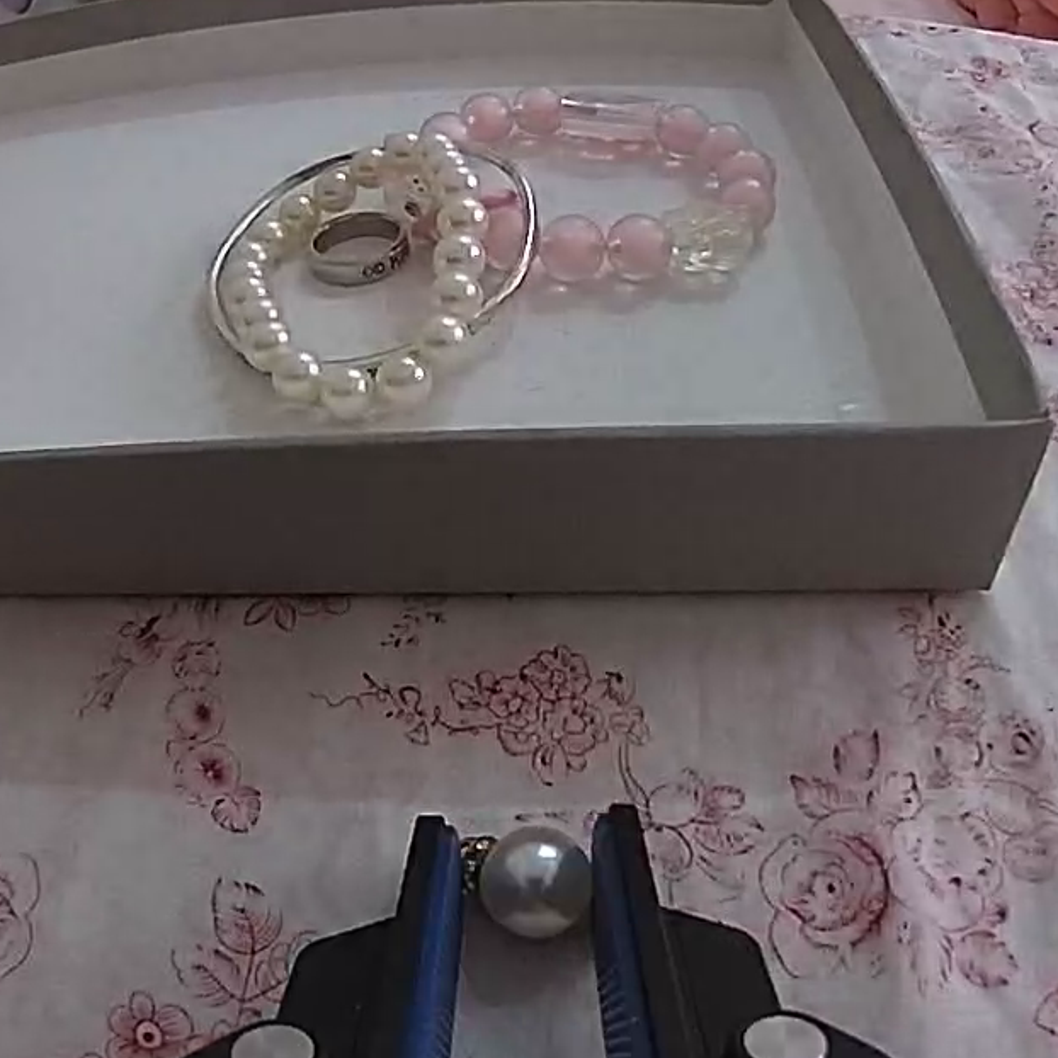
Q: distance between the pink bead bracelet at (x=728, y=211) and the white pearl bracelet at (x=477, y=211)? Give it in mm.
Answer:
55 mm
